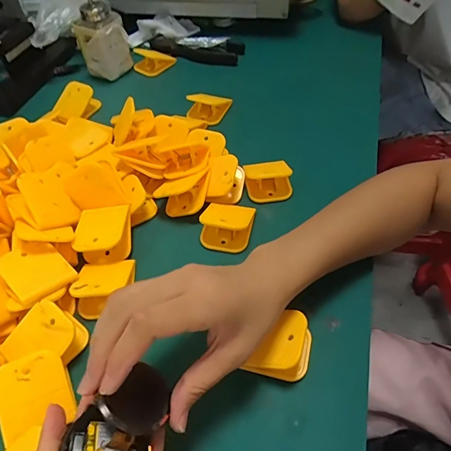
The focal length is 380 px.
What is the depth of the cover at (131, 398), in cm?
24.1
